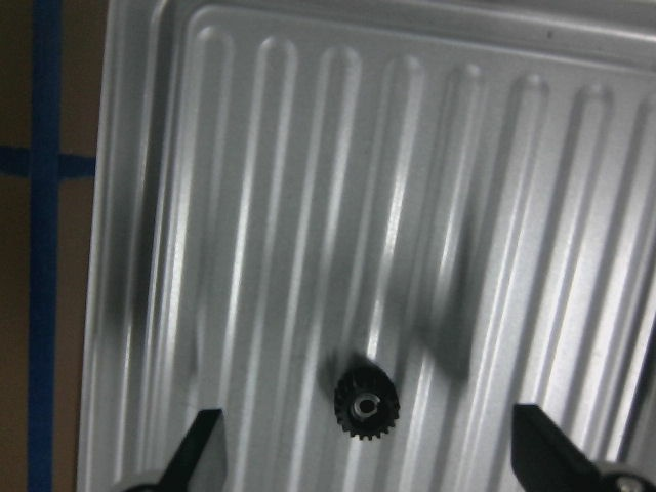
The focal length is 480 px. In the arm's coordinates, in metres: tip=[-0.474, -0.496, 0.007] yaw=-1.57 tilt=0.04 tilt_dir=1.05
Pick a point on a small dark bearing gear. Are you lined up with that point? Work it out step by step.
Small dark bearing gear: pixel (367, 407)
Where the gripper would land: (365, 417)
Offset right in the picture ≈ 0.001 m
Offset up in the picture ≈ 0.004 m
Picture right, in the arm's axes = (cos(yaw), sin(yaw)) = (cos(-1.57), sin(-1.57)) = (0.001, -1.000)
Picture up, in the arm's axes = (-sin(yaw), cos(yaw)) = (1.000, 0.001)
Move = offset right · picture right + offset up · picture up = 0.001 · (0.001, -1.000) + 0.004 · (1.000, 0.001) = (0.004, -0.001) m
New position = tip + move = (-0.474, -0.496) + (0.004, -0.001) = (-0.470, -0.497) m
Distance to move = √(0.004² + (-0.001)²) = 0.004 m
Lined up (within 0.02 m)? 0.004 < 0.02, so yes
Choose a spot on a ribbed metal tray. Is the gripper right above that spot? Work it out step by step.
Ribbed metal tray: pixel (411, 187)
Where the gripper would land: (365, 417)
Offset right in the picture ≈ 0.017 m
Offset up in the picture ≈ 0.077 m
Picture right, in the arm's axes = (cos(yaw), sin(yaw)) = (cos(-1.57), sin(-1.57)) = (0.001, -1.000)
Picture up, in the arm's axes = (-sin(yaw), cos(yaw)) = (1.000, 0.001)
Move = offset right · picture right + offset up · picture up = 0.017 · (0.001, -1.000) + 0.077 · (1.000, 0.001) = (0.077, -0.017) m
New position = tip + move = (-0.474, -0.496) + (0.077, -0.017) = (-0.397, -0.513) m
Distance to move = √(0.077² + (-0.017)²) = 0.079 m
Lined up (within 0.02 m)? 0.079 ≥ 0.02, so no
